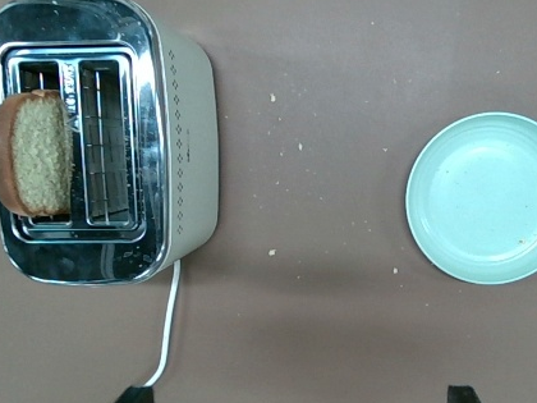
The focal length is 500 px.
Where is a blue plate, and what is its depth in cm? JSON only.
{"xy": [492, 189], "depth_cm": 57.8}
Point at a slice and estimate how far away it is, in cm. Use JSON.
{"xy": [30, 126], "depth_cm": 39.2}
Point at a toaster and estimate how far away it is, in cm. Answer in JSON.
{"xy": [132, 81], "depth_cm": 40.7}
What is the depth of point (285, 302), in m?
0.610
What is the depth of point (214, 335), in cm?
61.9
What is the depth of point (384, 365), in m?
0.615
